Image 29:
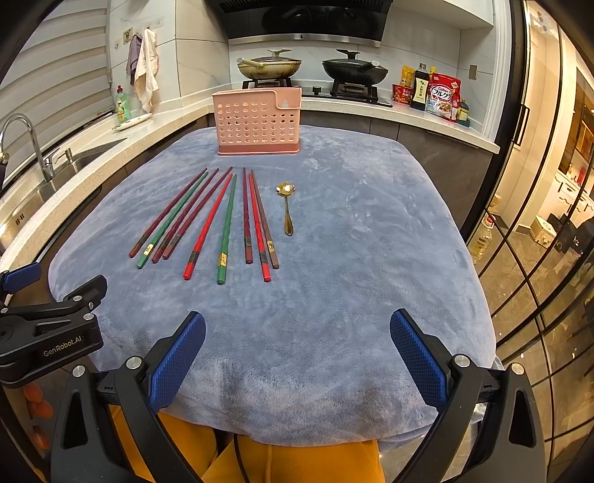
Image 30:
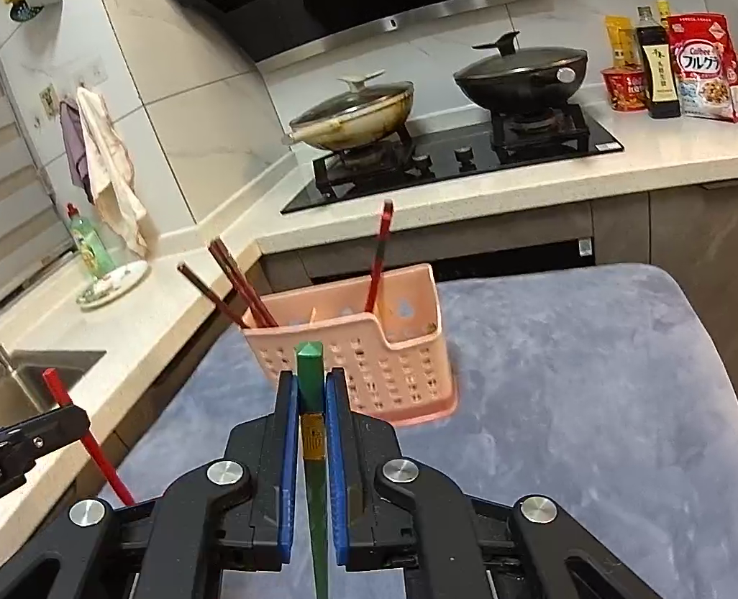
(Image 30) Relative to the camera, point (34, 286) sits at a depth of 37.4 inches.
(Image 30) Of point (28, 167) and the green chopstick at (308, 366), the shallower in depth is the green chopstick at (308, 366).
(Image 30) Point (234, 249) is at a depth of 35.5 inches.
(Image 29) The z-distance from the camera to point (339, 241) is 11.2 inches.
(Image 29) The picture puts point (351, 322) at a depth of 8.2 inches.
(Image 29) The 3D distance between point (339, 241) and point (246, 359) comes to 7.0 inches.
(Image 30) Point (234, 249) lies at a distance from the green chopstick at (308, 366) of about 33.0 inches.
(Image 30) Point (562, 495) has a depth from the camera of 12.9 inches.
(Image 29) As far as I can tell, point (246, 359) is 7.1 inches from the camera.
